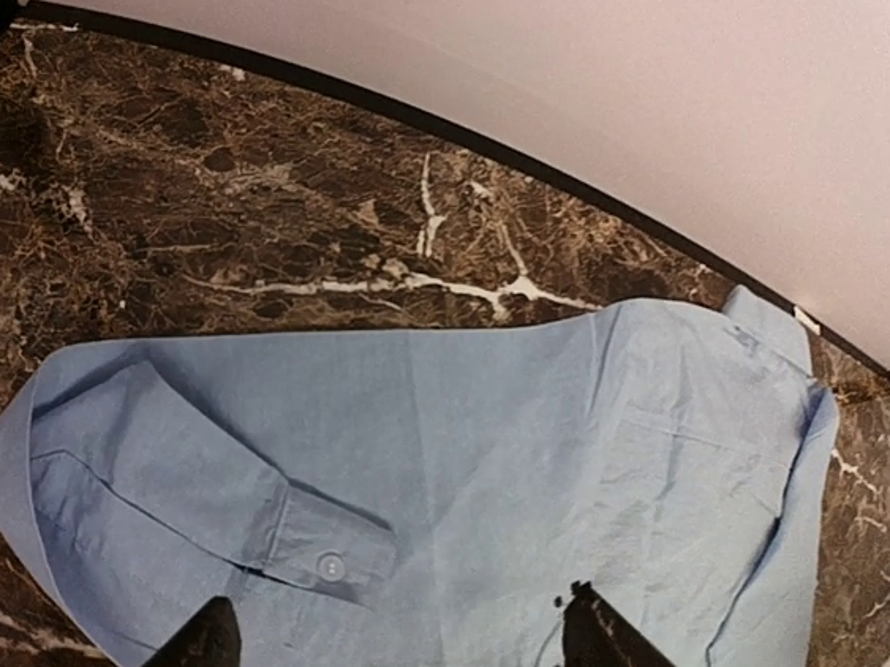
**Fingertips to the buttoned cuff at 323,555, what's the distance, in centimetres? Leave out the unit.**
14.6

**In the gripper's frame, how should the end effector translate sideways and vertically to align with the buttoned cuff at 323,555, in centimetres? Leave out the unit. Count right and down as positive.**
(-3.3, 9.5)

